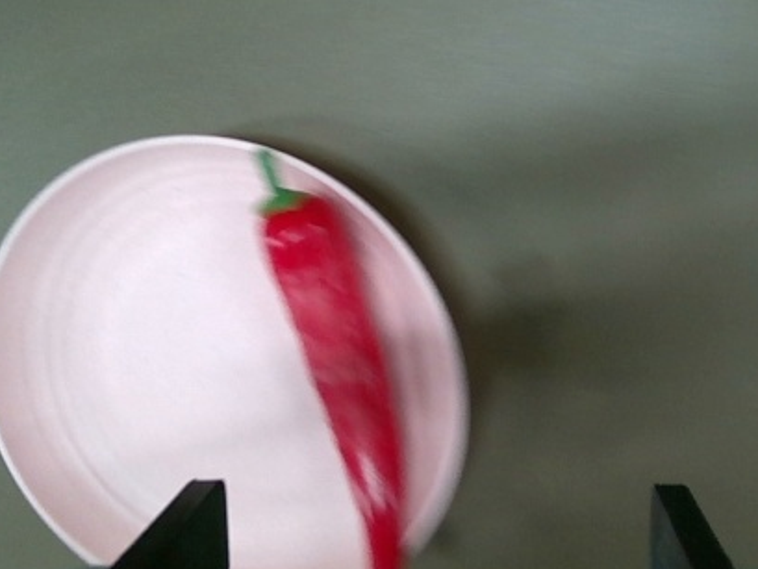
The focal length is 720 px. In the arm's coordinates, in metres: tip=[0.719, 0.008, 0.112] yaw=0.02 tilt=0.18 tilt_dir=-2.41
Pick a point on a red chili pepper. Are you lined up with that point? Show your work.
Red chili pepper: at (336, 328)
Going straight down, the gripper lands at: (502, 321)
Error right in the image ≈ -0.058 m
Error up in the image ≈ 0.006 m
Image right, in the arm's axes = (cos(yaw), sin(yaw)) = (cos(0.02), sin(0.02)) = (1.000, 0.020)
Image up, in the arm's axes = (-sin(yaw), cos(yaw)) = (-0.020, 1.000)
Move = error right × image right + error up × image up = -0.058 × (1.000, 0.020) + 0.006 × (-0.020, 1.000) = (-0.058, 0.005) m
Goal = tip + move = (0.719, 0.008) + (-0.058, 0.005) = (0.661, 0.013) m
Length of the move = √((-0.058)² + 0.005²) = 0.058 m
Lined up (within 0.02 m)? 0.058 ≥ 0.02, so no
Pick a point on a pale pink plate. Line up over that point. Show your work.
Pale pink plate: at (130, 347)
Going straight down, the gripper lands at: (502, 321)
Error right in the image ≈ -0.153 m
Error up in the image ≈ -0.010 m
Image right, in the arm's axes = (cos(yaw), sin(yaw)) = (cos(0.02), sin(0.02)) = (1.000, 0.020)
Image up, in the arm's axes = (-sin(yaw), cos(yaw)) = (-0.020, 1.000)
Move = error right × image right + error up × image up = -0.153 × (1.000, 0.020) + (-0.010) × (-0.020, 1.000) = (-0.153, -0.013) m
Goal = tip + move = (0.719, 0.008) + (-0.153, -0.013) = (0.566, -0.005) m
Length of the move = √((-0.153)² + (-0.013)²) = 0.154 m
Lined up before the move (within 0.02 m)? 0.154 ≥ 0.02, so no
